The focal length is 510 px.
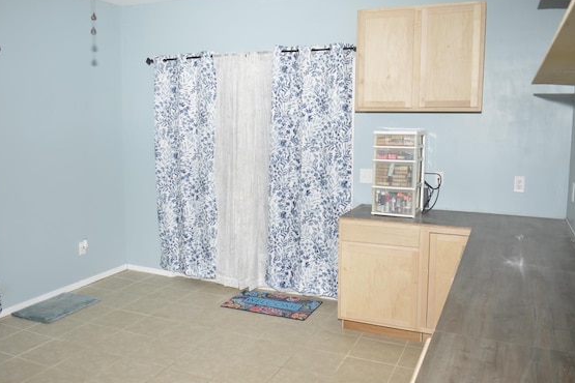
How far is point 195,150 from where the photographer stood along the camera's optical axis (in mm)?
4590

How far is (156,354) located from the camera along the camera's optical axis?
10.9 feet

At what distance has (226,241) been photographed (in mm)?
4584

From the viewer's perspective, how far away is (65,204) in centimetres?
433

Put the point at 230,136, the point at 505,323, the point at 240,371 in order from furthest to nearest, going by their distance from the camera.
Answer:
the point at 230,136 > the point at 240,371 > the point at 505,323

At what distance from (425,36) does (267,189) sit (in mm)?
1767

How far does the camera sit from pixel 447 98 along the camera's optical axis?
3505 millimetres

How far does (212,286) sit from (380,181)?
6.31 feet

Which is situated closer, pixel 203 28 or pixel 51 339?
pixel 51 339

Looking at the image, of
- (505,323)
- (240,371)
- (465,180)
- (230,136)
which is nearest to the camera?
(505,323)

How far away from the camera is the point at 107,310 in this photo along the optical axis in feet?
13.3

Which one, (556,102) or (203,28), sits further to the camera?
(203,28)

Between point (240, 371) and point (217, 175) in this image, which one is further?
point (217, 175)

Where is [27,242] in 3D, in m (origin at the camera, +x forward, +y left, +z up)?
(4.01, 2.08, -0.41)

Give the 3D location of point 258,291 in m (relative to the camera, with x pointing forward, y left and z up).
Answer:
(4.48, 0.26, -0.88)

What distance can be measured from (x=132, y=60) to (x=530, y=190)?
365cm

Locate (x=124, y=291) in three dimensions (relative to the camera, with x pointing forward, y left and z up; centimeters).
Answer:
(450, 145, -89)

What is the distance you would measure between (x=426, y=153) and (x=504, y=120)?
58 centimetres

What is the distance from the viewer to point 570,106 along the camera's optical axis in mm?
3464

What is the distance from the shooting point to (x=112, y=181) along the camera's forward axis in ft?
15.9

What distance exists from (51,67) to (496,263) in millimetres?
3636

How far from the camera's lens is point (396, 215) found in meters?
3.63

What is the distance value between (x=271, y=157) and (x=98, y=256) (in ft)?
6.37
